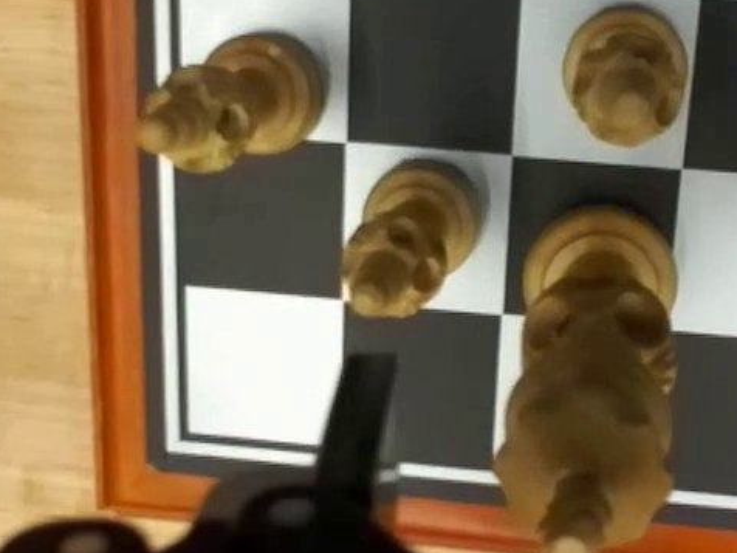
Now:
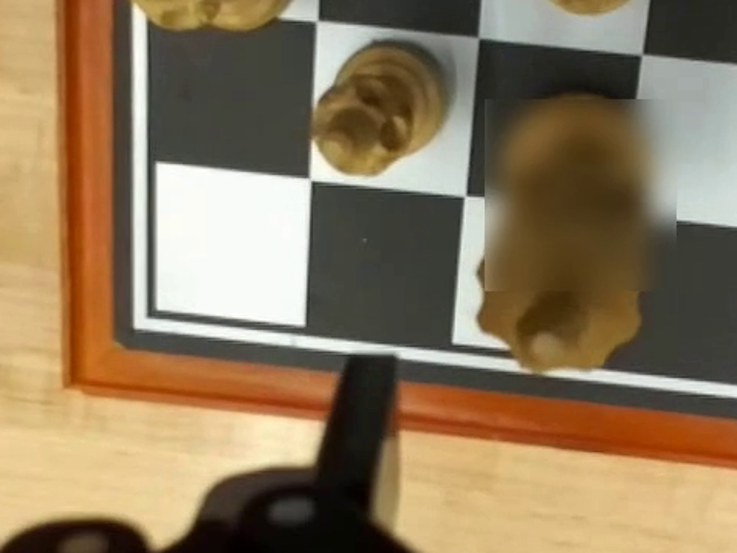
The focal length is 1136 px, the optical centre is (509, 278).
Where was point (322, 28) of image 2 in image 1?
[351, 149]
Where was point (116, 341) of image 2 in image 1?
[150, 464]
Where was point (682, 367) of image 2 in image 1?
[731, 484]
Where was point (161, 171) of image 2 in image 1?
[191, 294]
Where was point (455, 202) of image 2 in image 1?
[492, 320]
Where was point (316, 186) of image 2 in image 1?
[349, 309]
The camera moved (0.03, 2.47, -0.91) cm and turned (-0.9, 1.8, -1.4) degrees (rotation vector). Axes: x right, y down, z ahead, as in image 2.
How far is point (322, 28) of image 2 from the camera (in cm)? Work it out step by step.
Match in image 1: (351, 149)
Lens distortion: small
Corrected for the turn = (351, 149) rotated by (0.9, -1.8, 1.4) degrees = (318, 126)
Parallax in y = 126 − 28 = 98 px
Pixels from centre = 126 − 278 = -152 px
Depth = (focal length × move down − pixels from centre × move ahead) / parallax = (1136 × 2.47 − (-152) × (-0.91)) / 98 = (2805.92 − 138.32) / 98 = 2667.6 / 98 = 27.2 cm
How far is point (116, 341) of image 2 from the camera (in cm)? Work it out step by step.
Match in image 1: (150, 464)
Lens distortion: small
Corrected for the turn = (150, 464) rotated by (0.9, -1.8, 1.4) degrees = (107, 438)
Parallax in y = 438 − 341 = 97 px
Pixels from centre = 438 − 278 = 160 px
Depth = (focal length × move down − pixels from centre × move ahead) / parallax = (1136 × 2.47 − 160 × (-0.91)) / 97 = (2805.92 − (-145.6)) / 97 = 2951.52 / 97 = 30.4 cm
